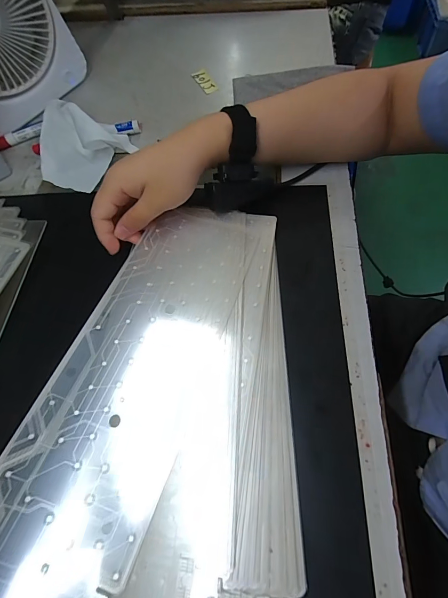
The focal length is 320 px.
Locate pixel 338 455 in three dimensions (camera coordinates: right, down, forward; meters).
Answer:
(0.086, 0.111, 0.259)

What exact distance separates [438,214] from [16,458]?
143.2 cm

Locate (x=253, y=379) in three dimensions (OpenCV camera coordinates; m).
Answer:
(0.025, 0.061, 0.277)

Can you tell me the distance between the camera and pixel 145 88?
44.7cm

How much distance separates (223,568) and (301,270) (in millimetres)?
221

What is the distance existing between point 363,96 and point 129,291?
0.300 metres

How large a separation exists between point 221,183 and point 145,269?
115mm

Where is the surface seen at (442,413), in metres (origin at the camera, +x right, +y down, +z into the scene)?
(0.254, 0.127, 0.386)

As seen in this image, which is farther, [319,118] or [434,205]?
[434,205]

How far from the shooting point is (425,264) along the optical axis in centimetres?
125.5

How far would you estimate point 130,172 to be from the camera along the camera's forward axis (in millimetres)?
283

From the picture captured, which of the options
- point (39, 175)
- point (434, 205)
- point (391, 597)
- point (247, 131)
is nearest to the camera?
point (391, 597)

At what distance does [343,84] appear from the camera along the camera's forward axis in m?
0.289

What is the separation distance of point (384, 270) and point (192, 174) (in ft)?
3.969

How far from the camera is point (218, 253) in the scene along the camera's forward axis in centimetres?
31.4

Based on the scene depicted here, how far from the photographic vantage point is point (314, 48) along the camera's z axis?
44.7cm

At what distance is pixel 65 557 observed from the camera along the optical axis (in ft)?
0.820

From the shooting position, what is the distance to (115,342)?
29.0 centimetres

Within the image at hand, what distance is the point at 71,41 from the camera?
42.2cm

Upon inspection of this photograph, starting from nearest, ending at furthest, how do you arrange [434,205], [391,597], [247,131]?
1. [391,597]
2. [247,131]
3. [434,205]

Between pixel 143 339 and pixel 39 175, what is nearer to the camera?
pixel 143 339

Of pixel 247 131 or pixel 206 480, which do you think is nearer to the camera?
pixel 206 480

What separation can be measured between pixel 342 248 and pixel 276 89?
270 millimetres
